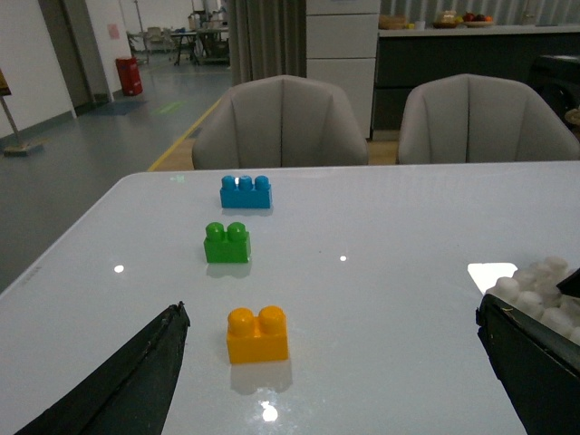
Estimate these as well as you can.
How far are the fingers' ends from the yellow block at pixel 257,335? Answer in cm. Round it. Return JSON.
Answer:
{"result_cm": 29}
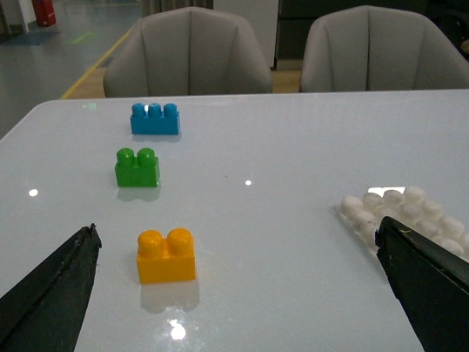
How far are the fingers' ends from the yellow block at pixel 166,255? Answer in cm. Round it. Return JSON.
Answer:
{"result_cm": 29}
